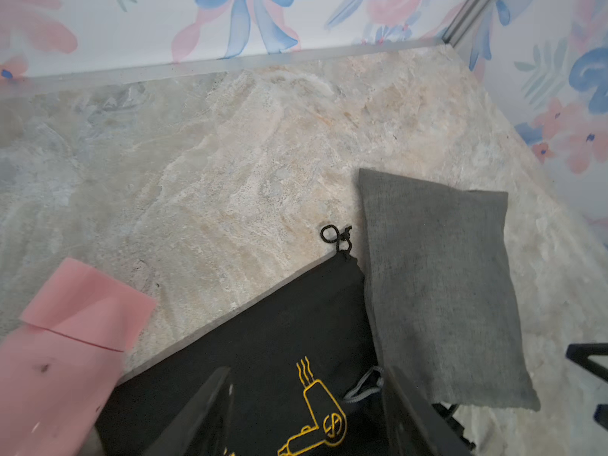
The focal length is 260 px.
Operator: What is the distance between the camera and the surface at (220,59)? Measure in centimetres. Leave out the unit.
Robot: 35.1
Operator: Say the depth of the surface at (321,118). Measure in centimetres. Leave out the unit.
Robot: 35.9
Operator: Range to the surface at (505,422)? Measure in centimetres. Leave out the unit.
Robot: 27.4
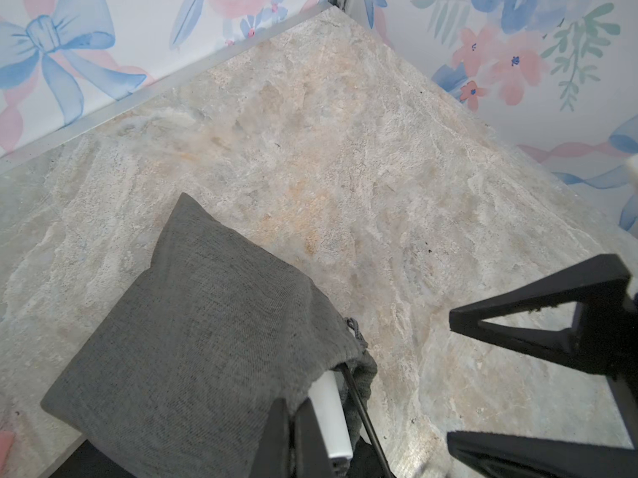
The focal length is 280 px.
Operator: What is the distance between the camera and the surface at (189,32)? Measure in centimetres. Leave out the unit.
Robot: 39.7
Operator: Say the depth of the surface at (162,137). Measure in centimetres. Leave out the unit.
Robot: 34.4
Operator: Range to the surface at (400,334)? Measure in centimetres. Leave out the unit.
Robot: 31.6
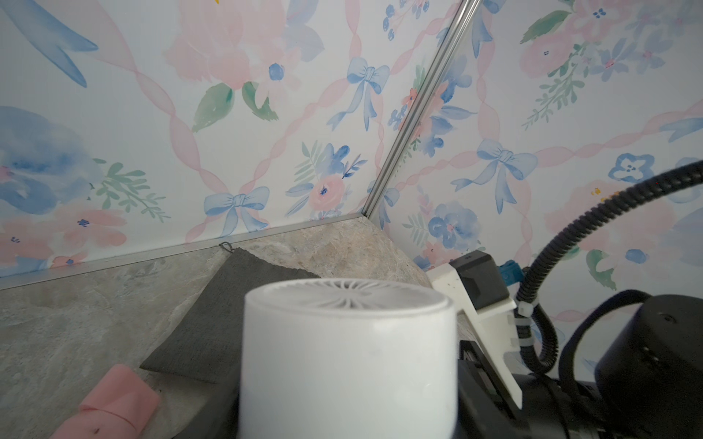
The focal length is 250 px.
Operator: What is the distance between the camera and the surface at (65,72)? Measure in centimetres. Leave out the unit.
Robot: 28.2
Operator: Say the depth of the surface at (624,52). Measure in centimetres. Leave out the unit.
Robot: 48.4
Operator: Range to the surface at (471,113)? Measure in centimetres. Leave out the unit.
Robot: 68.1
